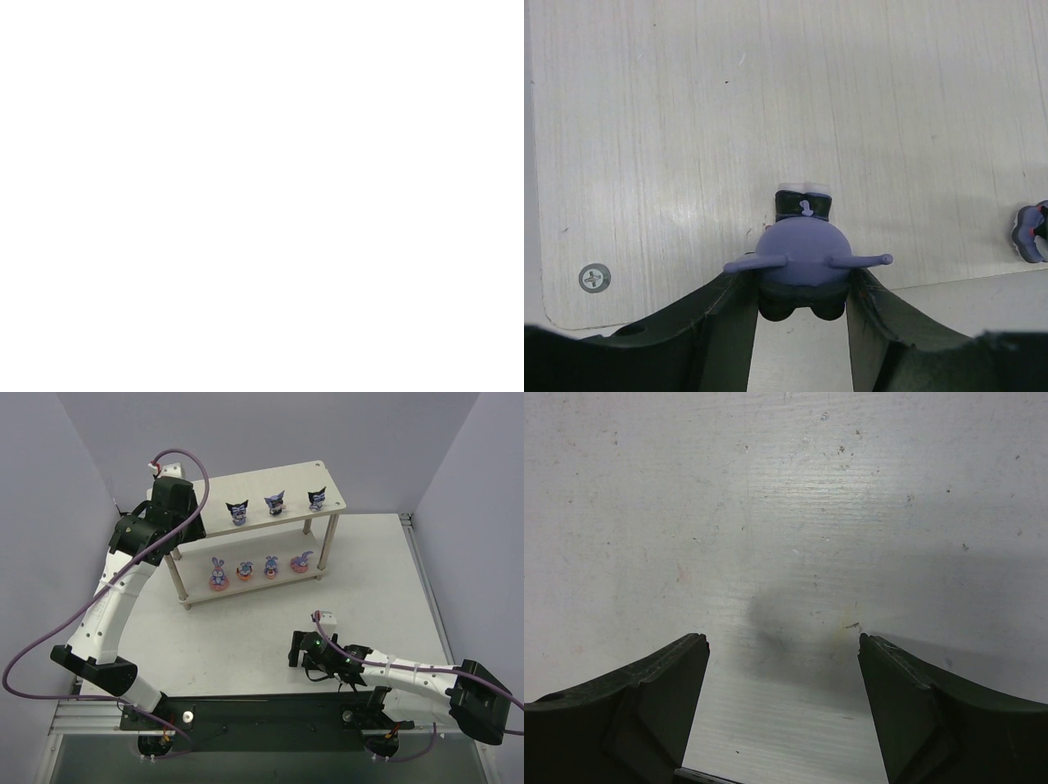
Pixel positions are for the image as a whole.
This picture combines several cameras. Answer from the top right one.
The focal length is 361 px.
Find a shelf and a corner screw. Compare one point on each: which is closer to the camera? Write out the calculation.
Shelf: pixel (798, 109), depth: about 16.6 cm
Corner screw: pixel (594, 277), depth: about 14.5 cm
Comparison: 14.5 < 16.6
Closer to the camera: corner screw
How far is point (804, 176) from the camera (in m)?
0.163
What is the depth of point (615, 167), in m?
0.151
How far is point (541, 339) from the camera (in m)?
0.034
